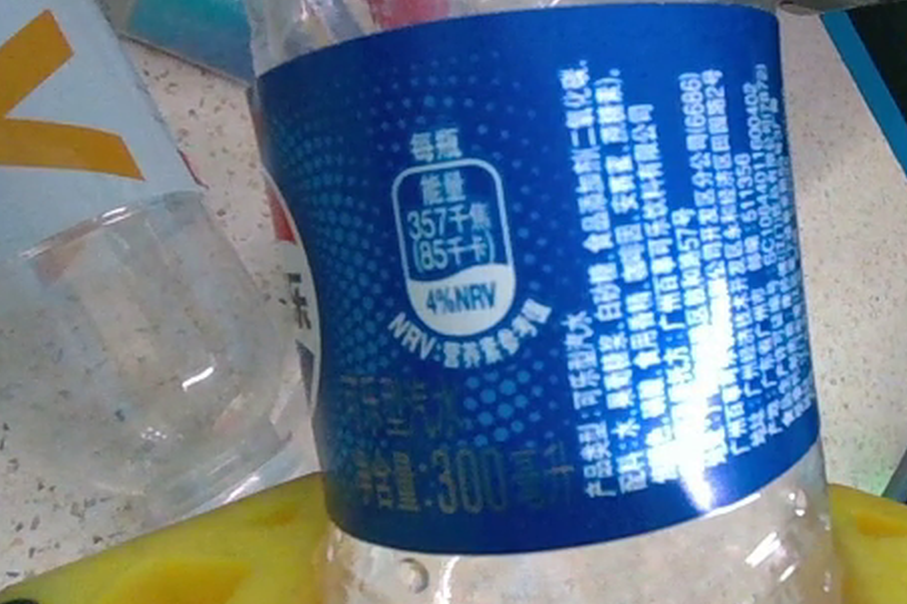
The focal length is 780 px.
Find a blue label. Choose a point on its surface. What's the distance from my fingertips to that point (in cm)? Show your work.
Where the fingertips would meet: at (578, 526), depth ~ 9.3 cm
Blue label: at (538, 263), depth ~ 5.9 cm
Ahead = object depth - fingertip depth = 5.9 - 9.3 = -3.4 cm
Right of the fingertips ~ -0.3 cm
Down from the fingertips ~ -3.2 cm
Distance = sqrt(ahead**2 + right**2 + down**2) = sqrt((-3.4)**2 + (-0.3)**2 + (-3.2)**2) = 4.7 cm
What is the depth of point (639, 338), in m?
0.06
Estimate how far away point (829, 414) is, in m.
0.44
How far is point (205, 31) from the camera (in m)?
0.25
